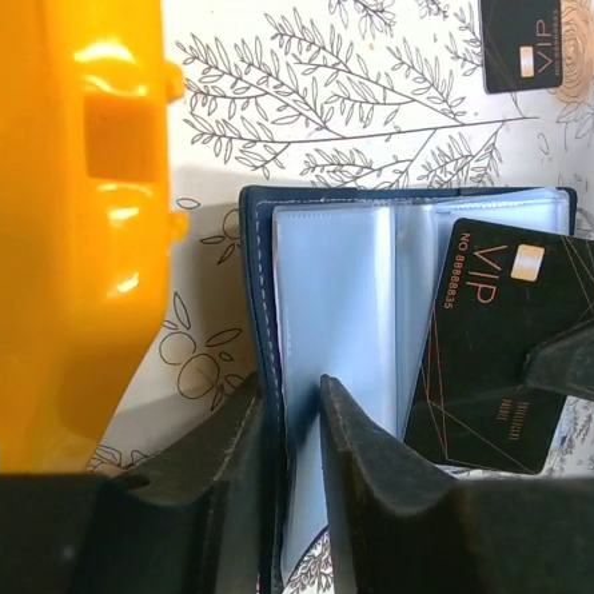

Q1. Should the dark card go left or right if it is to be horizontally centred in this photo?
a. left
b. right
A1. a. left

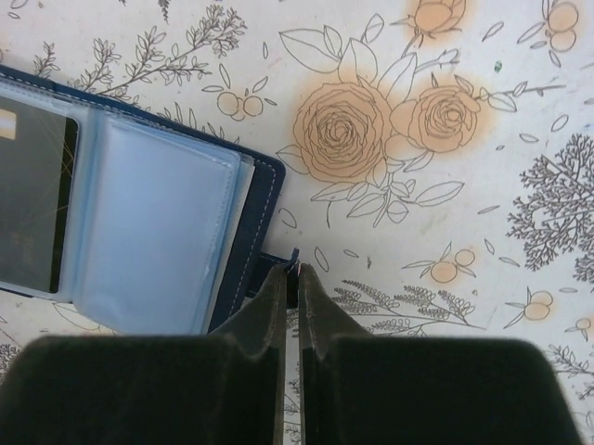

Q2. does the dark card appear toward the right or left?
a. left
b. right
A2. a. left

